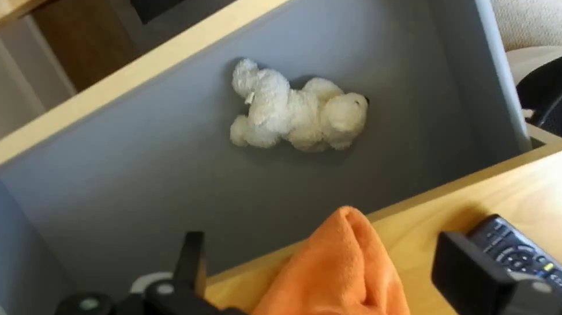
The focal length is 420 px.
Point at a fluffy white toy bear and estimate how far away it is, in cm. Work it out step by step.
Pixel: (314, 116)
Opposite edges: (246, 102), (366, 113)
Span in pixels = sqrt((366 - 246)^2 + (113 - 102)^2) = 121 px
True span: about 16.4 cm
Depth = focal length * true span / span in pixels = 420 * 16.4 / 121 = 56.9 cm
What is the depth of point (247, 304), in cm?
47.8
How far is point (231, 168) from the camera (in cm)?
68.0
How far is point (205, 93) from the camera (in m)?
0.642
